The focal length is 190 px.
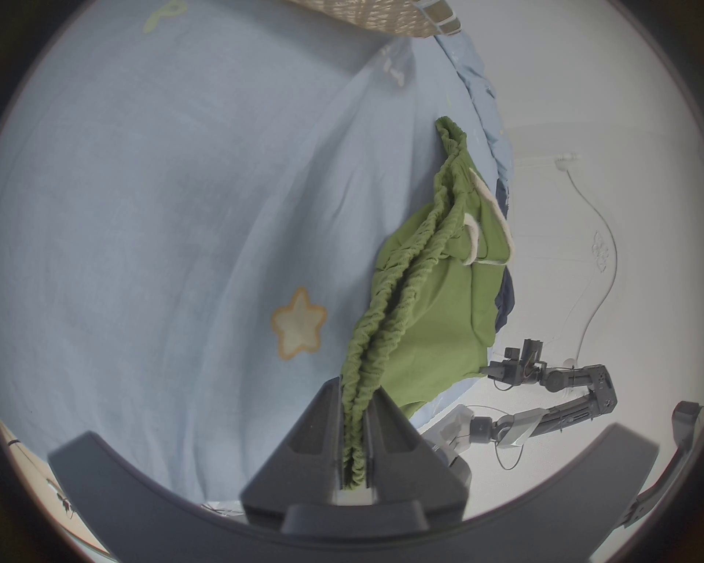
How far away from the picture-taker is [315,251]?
0.102m

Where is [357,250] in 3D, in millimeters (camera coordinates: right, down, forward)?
(4, -20, 124)

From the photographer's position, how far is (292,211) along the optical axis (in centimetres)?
8.9

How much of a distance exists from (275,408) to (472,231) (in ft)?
0.723

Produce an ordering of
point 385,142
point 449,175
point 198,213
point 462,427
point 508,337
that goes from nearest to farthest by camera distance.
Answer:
point 198,213
point 385,142
point 449,175
point 462,427
point 508,337

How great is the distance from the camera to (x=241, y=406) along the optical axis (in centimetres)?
7.6

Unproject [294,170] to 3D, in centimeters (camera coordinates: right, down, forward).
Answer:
(-2.9, -5.7, 8.6)

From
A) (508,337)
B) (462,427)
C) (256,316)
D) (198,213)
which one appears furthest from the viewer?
(508,337)

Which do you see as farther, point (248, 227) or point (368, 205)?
point (368, 205)

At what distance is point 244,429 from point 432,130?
13.04 inches

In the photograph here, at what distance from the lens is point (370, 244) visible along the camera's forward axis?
0.432ft

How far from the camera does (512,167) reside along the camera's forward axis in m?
0.672

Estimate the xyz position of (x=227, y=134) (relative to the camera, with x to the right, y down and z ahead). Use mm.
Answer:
(-56, -66, 62)

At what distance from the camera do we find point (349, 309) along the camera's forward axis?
0.122 meters

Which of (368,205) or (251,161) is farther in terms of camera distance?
(368,205)

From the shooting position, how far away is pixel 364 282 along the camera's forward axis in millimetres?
130

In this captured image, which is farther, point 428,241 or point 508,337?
point 508,337

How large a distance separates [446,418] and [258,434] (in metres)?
0.525

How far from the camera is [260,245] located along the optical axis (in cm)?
7.9

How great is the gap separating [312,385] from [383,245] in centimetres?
10.7

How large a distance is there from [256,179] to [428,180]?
0.583ft

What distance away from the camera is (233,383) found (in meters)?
0.073

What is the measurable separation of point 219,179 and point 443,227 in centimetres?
13.9
